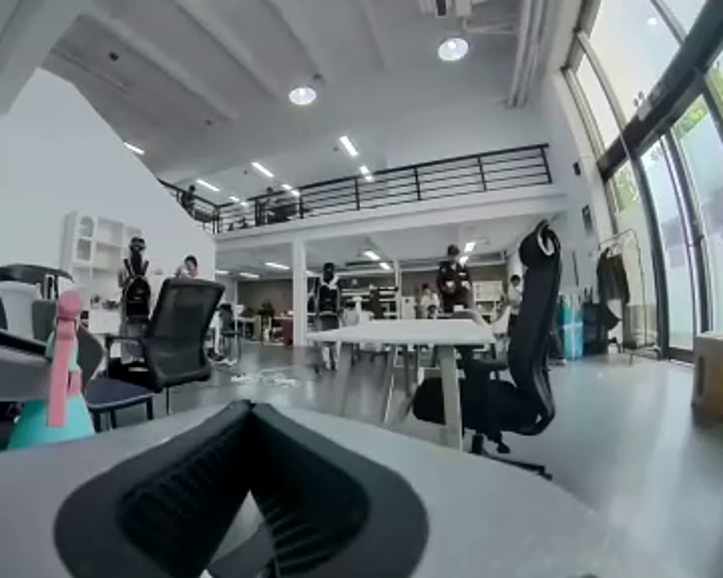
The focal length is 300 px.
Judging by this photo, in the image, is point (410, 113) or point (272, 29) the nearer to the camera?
point (272, 29)

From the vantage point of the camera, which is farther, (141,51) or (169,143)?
(169,143)

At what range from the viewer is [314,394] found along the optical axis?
279.7cm

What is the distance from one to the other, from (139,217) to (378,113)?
16.431 ft

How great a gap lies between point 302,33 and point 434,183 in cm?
365.3

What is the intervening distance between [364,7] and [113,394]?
6010mm

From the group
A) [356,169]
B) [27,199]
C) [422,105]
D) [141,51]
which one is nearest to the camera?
[27,199]

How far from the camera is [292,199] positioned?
6373mm

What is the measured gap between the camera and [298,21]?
413.4 centimetres

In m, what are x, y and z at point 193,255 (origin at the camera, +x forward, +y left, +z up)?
(4.242, 2.592, 0.506)

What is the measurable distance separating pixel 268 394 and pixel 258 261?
4.205m

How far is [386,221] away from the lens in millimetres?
5590

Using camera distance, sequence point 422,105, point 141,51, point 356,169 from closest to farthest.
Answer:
point 141,51 → point 422,105 → point 356,169

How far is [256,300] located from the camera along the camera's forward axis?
6.742 meters

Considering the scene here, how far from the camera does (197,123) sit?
6.105 m

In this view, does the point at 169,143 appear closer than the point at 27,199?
No

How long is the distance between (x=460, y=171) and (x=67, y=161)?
6.179 meters

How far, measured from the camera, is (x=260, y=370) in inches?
145.38

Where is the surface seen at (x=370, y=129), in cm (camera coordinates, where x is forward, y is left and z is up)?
(632.6, -35.5, 344.4)

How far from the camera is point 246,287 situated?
6.791 m

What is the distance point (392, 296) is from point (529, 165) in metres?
3.444

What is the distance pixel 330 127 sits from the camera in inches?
237.08

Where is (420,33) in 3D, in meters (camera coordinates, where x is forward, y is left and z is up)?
(4.627, -1.395, 4.445)
